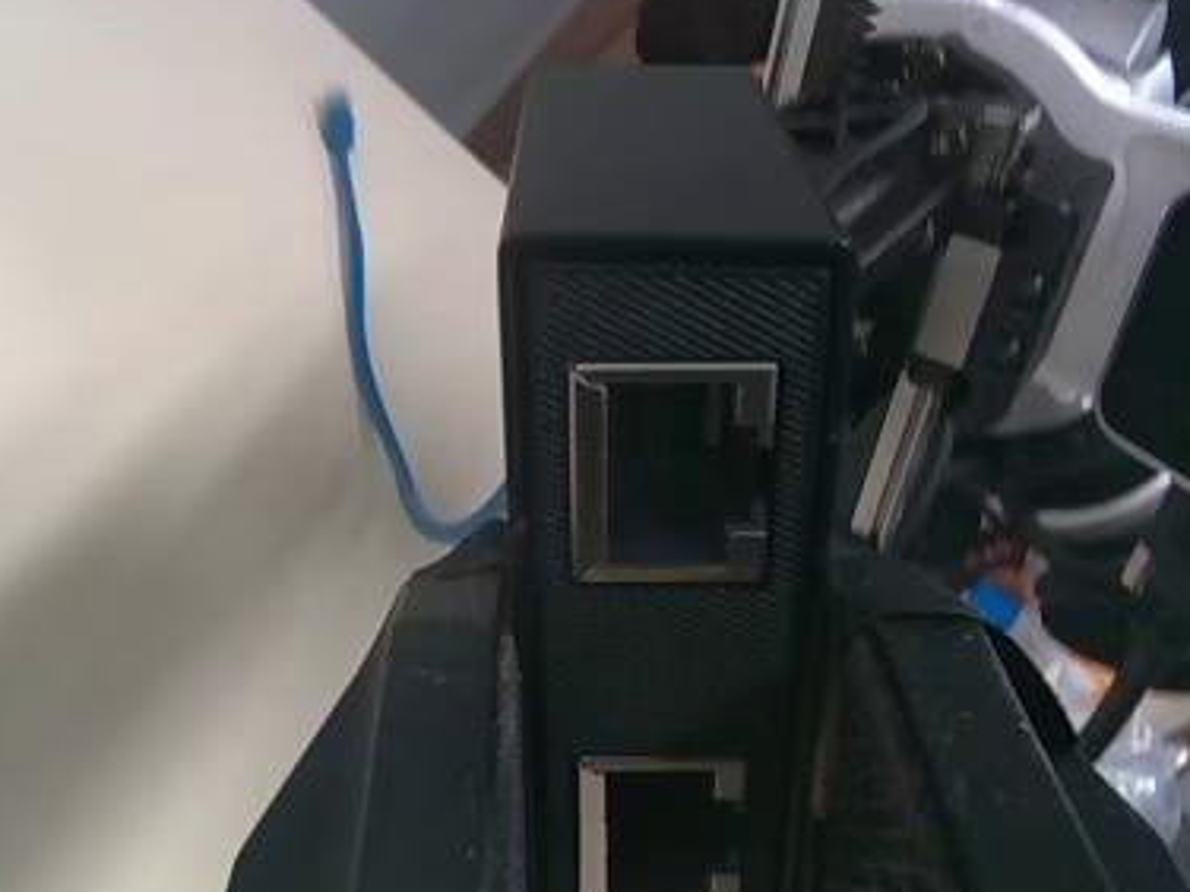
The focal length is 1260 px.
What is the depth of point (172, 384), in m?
0.316
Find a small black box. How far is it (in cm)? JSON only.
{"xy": [669, 260], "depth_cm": 7.7}
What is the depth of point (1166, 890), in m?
0.060
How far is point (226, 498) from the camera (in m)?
0.300
